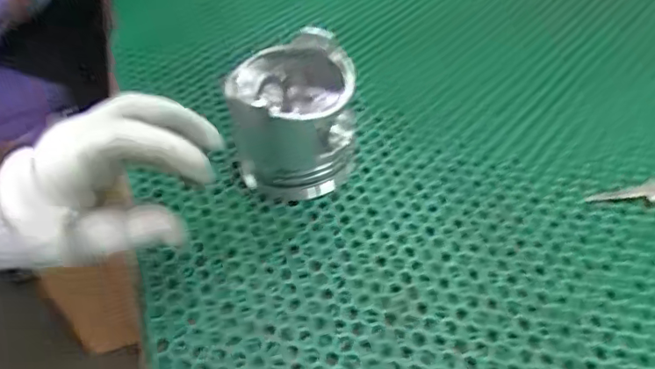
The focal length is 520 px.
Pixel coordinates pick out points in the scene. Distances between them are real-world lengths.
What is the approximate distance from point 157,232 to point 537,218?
258 mm

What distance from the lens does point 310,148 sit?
1.176 ft

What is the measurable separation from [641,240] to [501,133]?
0.53 meters

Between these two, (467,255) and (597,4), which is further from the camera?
(597,4)

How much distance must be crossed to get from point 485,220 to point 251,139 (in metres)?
0.17

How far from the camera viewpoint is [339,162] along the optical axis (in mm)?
382

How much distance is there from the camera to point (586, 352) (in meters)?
0.30

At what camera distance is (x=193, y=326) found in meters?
0.32

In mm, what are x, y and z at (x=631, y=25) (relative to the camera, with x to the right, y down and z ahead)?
(384, -201, 660)

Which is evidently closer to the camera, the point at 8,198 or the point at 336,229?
the point at 8,198

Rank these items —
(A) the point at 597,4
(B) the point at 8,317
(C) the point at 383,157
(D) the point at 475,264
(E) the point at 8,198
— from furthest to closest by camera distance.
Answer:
1. (B) the point at 8,317
2. (A) the point at 597,4
3. (C) the point at 383,157
4. (D) the point at 475,264
5. (E) the point at 8,198

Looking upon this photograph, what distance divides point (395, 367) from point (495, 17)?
664 millimetres

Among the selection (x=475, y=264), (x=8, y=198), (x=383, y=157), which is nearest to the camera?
(x=8, y=198)

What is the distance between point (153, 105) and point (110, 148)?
0.03 meters

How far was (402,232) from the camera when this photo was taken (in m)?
0.37

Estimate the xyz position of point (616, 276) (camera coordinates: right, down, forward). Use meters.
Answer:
(0.186, 0.059, 0.336)

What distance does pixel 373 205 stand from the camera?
1.261 ft

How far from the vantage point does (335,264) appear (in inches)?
13.75

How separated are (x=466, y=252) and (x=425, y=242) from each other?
28 mm

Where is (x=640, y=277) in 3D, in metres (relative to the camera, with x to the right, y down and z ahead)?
(0.201, 0.059, 0.335)

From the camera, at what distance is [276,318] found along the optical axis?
0.33 meters

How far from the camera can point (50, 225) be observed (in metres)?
0.27

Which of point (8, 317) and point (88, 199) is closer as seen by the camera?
point (88, 199)
